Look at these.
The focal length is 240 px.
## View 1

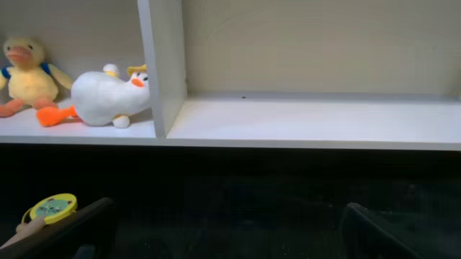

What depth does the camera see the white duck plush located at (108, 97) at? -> 30.0 centimeters
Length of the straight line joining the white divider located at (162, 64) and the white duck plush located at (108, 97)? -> 8.1 centimeters
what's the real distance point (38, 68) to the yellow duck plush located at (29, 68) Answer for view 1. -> 1.1 centimeters
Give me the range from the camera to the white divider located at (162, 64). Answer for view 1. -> 29.3 centimeters
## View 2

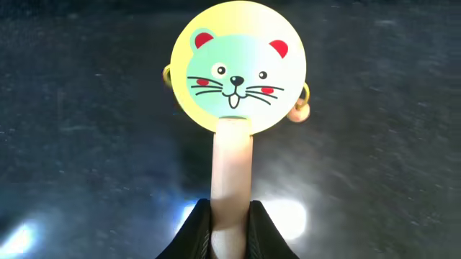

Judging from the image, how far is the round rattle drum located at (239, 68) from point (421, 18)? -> 21.2 centimeters
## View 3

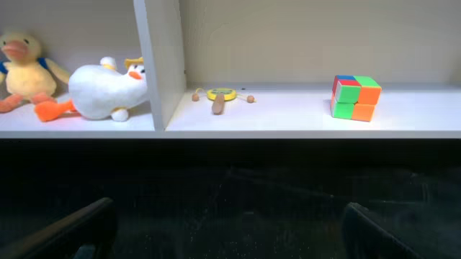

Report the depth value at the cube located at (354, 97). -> 31.8 centimeters
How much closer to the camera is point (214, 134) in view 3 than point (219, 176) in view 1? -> 5.2 centimeters
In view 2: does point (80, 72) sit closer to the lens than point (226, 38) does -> nope
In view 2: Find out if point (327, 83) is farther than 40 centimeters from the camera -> nope
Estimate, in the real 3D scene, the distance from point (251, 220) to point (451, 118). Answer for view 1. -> 37.3 centimeters
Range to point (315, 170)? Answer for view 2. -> 18.8 centimeters
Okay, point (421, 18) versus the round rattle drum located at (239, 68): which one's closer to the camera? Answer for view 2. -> the round rattle drum located at (239, 68)
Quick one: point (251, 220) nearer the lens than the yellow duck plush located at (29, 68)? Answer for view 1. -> yep
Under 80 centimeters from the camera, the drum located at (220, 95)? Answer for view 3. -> yep
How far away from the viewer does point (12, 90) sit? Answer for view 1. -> 35.9 centimeters
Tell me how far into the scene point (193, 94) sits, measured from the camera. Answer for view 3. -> 41.1 centimeters
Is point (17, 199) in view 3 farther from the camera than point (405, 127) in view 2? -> yep
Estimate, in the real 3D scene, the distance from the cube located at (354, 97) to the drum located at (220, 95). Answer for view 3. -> 20.1 centimeters
